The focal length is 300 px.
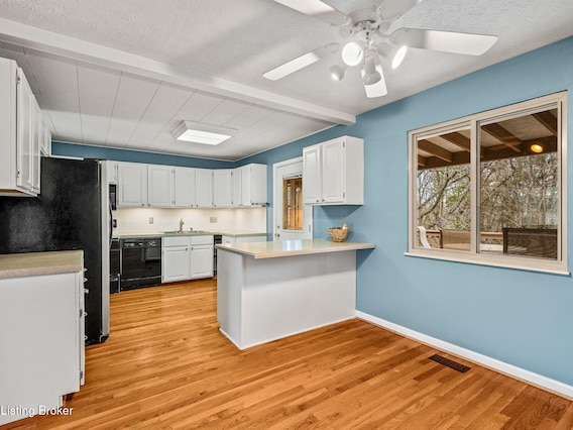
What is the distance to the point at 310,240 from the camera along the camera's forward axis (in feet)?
13.1

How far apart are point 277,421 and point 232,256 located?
5.01 ft

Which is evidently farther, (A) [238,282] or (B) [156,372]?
(A) [238,282]

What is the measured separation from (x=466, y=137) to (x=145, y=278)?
5.07 metres

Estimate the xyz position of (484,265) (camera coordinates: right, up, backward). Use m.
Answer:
(1.73, -0.45, -2.65)

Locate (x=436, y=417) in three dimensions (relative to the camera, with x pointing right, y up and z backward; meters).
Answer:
(0.97, -1.31, -1.95)

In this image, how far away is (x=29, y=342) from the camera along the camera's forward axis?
182 cm

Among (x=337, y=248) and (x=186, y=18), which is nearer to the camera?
(x=186, y=18)

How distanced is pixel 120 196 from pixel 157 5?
4.12m

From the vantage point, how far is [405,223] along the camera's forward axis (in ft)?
10.7

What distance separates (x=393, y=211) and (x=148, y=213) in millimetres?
4641

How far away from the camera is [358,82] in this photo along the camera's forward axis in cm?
288

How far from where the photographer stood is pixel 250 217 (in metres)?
6.31

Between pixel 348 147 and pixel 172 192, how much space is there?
3.69 m

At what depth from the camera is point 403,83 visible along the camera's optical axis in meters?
2.92

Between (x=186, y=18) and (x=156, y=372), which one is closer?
(x=186, y=18)

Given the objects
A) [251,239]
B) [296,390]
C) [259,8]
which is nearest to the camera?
[259,8]

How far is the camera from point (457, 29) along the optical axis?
2.10 metres

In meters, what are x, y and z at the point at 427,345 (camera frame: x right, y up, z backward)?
(1.40, -1.30, -3.00)

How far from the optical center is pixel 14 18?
6.26 ft

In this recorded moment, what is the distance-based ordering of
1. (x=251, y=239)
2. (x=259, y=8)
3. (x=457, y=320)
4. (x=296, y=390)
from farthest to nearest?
(x=251, y=239) > (x=457, y=320) > (x=296, y=390) > (x=259, y=8)

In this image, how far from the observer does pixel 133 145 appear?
5325 mm

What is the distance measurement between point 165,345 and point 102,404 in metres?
0.92
